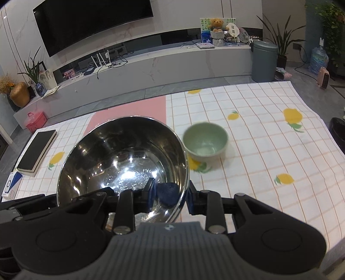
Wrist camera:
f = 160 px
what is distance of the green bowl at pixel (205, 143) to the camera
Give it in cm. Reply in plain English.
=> From the lens, the green bowl at pixel (205, 143) is about 37.4 centimeters away.
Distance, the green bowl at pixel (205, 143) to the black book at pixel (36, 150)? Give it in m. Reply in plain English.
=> The vector from the green bowl at pixel (205, 143) to the black book at pixel (36, 150) has a length of 0.616 meters.
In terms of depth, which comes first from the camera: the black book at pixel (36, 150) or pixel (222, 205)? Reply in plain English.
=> Checking the black book at pixel (36, 150) against pixel (222, 205), the one with less depth is pixel (222, 205).
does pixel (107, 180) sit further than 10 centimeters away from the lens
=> Yes.
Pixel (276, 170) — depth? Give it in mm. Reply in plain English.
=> Pixel (276, 170) appears at a camera distance of 301 millimeters.
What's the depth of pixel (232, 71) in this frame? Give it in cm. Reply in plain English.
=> Pixel (232, 71) appears at a camera distance of 142.4 centimeters.
